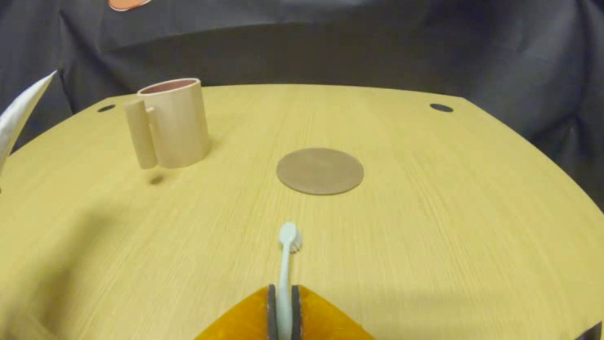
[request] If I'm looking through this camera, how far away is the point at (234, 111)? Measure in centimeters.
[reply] Around 45 centimeters.
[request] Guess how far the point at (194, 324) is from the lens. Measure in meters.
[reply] Somewhere near 0.12 meters.
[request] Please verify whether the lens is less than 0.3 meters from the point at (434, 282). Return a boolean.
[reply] True
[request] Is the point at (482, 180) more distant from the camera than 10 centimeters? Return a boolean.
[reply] True
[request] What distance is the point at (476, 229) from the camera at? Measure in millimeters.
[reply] It's 183 millimeters away.
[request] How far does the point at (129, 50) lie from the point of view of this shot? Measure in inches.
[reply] It's about 23 inches away.
